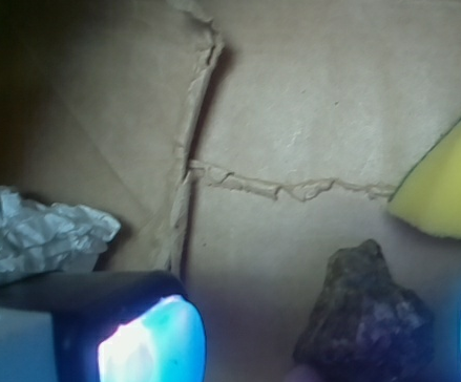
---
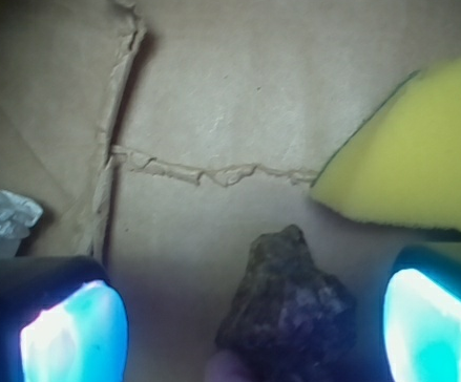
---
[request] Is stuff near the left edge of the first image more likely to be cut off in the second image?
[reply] Yes.
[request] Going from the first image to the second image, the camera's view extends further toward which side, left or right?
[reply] Right.
